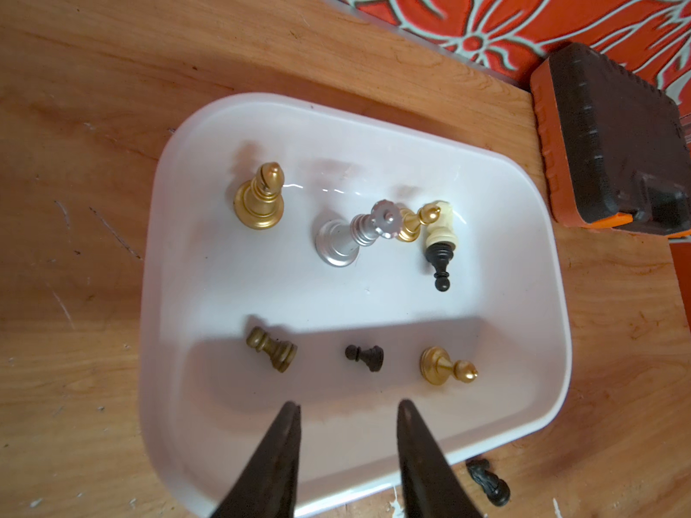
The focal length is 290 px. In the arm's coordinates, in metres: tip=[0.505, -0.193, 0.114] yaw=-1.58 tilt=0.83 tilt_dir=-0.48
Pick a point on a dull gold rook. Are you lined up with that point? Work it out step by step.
Dull gold rook: pixel (274, 350)
Where the gripper would land if lowered straight down: (280, 377)
Error right in the picture ≈ -0.007 m
Error up in the picture ≈ 0.014 m
Picture right, in the arm's axes = (cos(yaw), sin(yaw)) = (cos(-1.58), sin(-1.58)) = (-0.009, -1.000)
Picture up, in the arm's axes = (-sin(yaw), cos(yaw)) = (1.000, -0.009)
Move = error right × picture right + error up × picture up = -0.007 × (-0.009, -1.000) + 0.014 × (1.000, -0.009) = (0.014, 0.007) m
New position = tip + move = (0.505, -0.193) + (0.014, 0.007) = (0.519, -0.186) m
Distance to move = √(0.014² + 0.007²) = 0.016 m
Lined up (within 0.02 m)? 0.016 < 0.02, so yes
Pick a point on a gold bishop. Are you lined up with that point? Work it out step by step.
Gold bishop: pixel (258, 197)
Where the gripper would land if lowered straight down: (280, 377)
Error right in the picture ≈ -0.025 m
Error up in the picture ≈ 0.088 m
Picture right, in the arm's axes = (cos(yaw), sin(yaw)) = (cos(-1.58), sin(-1.58)) = (-0.009, -1.000)
Picture up, in the arm's axes = (-sin(yaw), cos(yaw)) = (1.000, -0.009)
Move = error right × picture right + error up × picture up = -0.025 × (-0.009, -1.000) + 0.088 × (1.000, -0.009) = (0.088, 0.024) m
New position = tip + move = (0.505, -0.193) + (0.088, 0.024) = (0.593, -0.169) m
Distance to move = √(0.088² + 0.024²) = 0.091 m
Lined up (within 0.02 m)? 0.091 ≥ 0.02, so no
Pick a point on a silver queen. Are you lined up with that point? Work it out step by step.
Silver queen: pixel (356, 234)
Where the gripper would land if lowered straight down: (280, 377)
Error right in the picture ≈ 0.026 m
Error up in the picture ≈ 0.073 m
Picture right, in the arm's axes = (cos(yaw), sin(yaw)) = (cos(-1.58), sin(-1.58)) = (-0.009, -1.000)
Picture up, in the arm's axes = (-sin(yaw), cos(yaw)) = (1.000, -0.009)
Move = error right × picture right + error up × picture up = 0.026 × (-0.009, -1.000) + 0.073 × (1.000, -0.009) = (0.073, -0.027) m
New position = tip + move = (0.505, -0.193) + (0.073, -0.027) = (0.578, -0.220) m
Distance to move = √(0.073² + (-0.027)²) = 0.078 m
Lined up (within 0.02 m)? 0.078 ≥ 0.02, so no
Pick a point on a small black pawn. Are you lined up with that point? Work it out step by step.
Small black pawn: pixel (364, 357)
Where the gripper would land if lowered straight down: (280, 377)
Error right in the picture ≈ 0.052 m
Error up in the picture ≈ 0.008 m
Picture right, in the arm's axes = (cos(yaw), sin(yaw)) = (cos(-1.58), sin(-1.58)) = (-0.009, -1.000)
Picture up, in the arm's axes = (-sin(yaw), cos(yaw)) = (1.000, -0.009)
Move = error right × picture right + error up × picture up = 0.052 × (-0.009, -1.000) + 0.008 × (1.000, -0.009) = (0.008, -0.052) m
New position = tip + move = (0.505, -0.193) + (0.008, -0.052) = (0.513, -0.245) m
Distance to move = √(0.008² + (-0.052)²) = 0.053 m
Lined up (within 0.02 m)? 0.053 ≥ 0.02, so no
